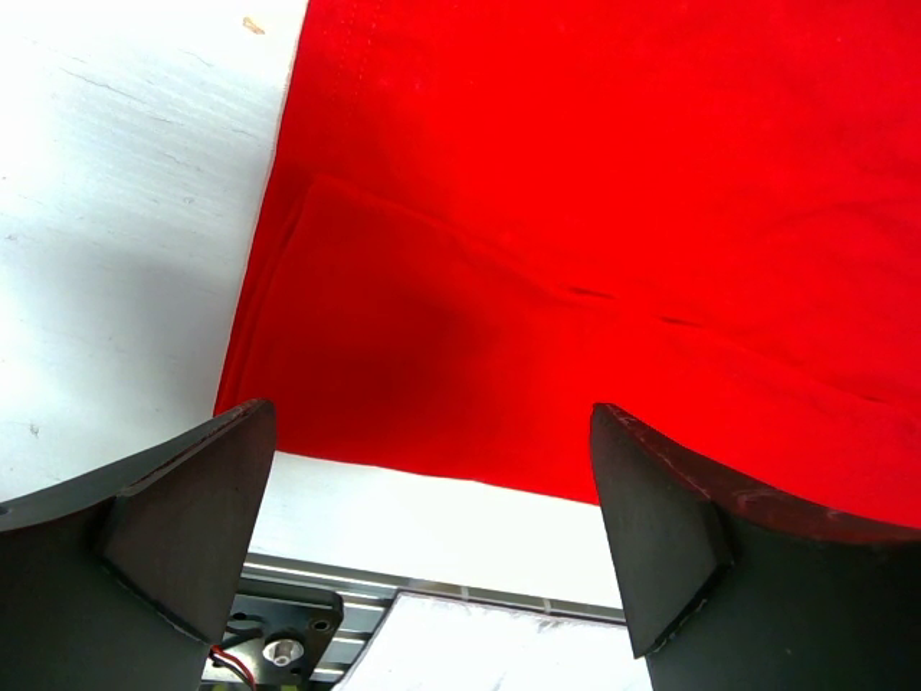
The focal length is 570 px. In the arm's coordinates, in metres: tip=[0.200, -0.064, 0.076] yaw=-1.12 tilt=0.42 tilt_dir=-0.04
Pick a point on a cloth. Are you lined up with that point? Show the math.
Cloth: at (541, 209)
Spot straight below the gripper: (397, 306)
Error right in the image ≈ 0.052 m
Error up in the image ≈ 0.034 m
Image right, in the arm's axes = (cos(yaw), sin(yaw)) = (cos(-1.12), sin(-1.12)) = (0.436, -0.900)
Image up, in the arm's axes = (-sin(yaw), cos(yaw)) = (0.900, 0.436)
Move = error right · image right + error up · image up = 0.052 · (0.436, -0.900) + 0.034 · (0.900, 0.436) = (0.053, -0.032) m
New position = tip + move = (0.200, -0.064) + (0.053, -0.032) = (0.253, -0.096) m
Distance to move = √(0.053² + (-0.032)²) = 0.062 m
Lined up (within 0.02 m)? 0.062 ≥ 0.02, so no
